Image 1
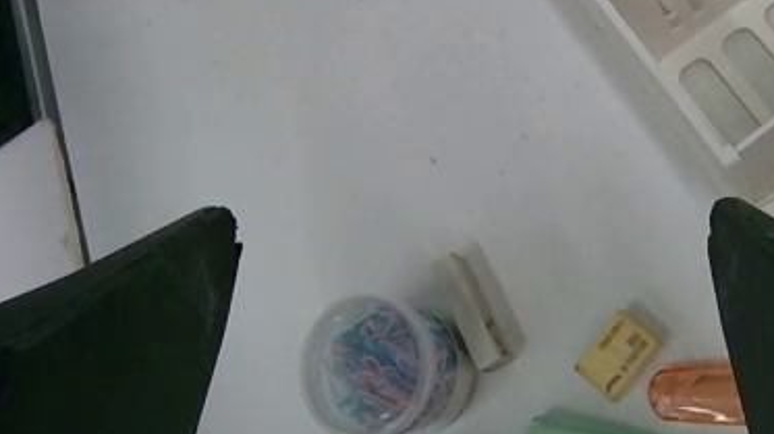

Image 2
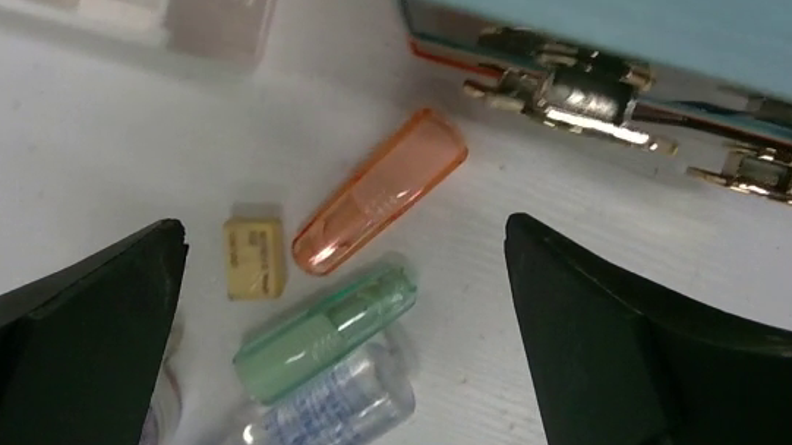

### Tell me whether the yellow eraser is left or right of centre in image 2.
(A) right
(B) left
(B)

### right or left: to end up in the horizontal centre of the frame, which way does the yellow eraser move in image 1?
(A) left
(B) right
(A)

